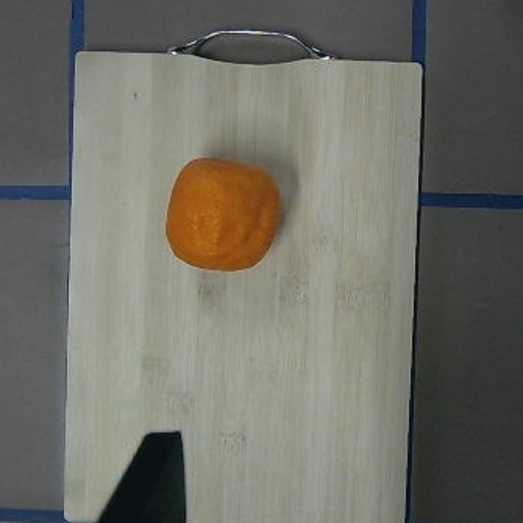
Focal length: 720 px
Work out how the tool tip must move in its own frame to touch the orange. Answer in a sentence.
Shift 8 centimeters left, 1 centimeter up and 28 centimeters forward.
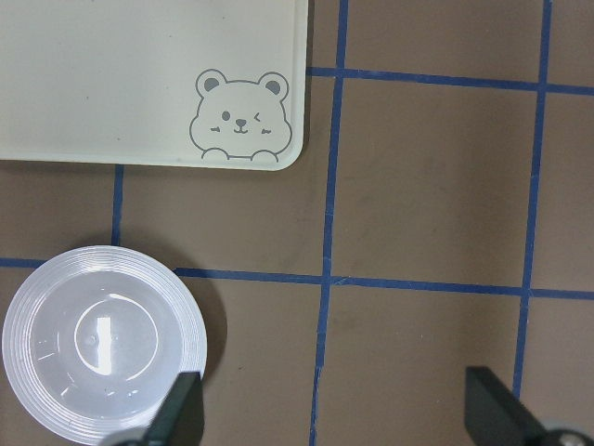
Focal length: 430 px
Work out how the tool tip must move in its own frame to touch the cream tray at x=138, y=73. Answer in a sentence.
Shift 19 centimeters left, 19 centimeters up and 35 centimeters forward.
